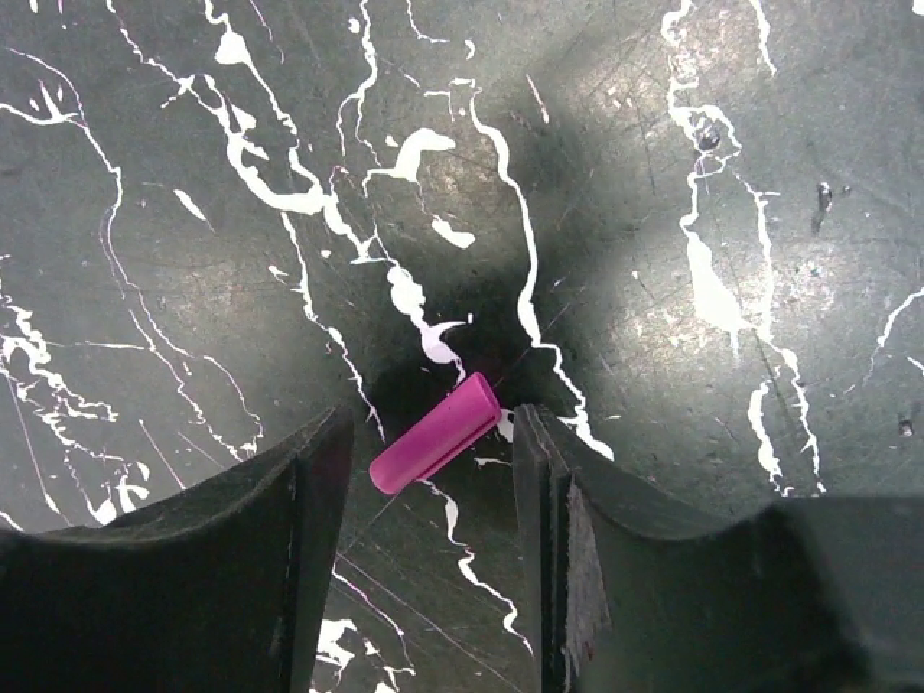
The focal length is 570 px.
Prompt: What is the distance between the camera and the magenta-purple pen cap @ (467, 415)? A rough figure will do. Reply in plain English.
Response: Measured from the camera, the magenta-purple pen cap @ (467, 415) is 0.14m away.

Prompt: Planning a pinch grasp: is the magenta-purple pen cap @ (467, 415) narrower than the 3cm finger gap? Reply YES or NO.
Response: YES

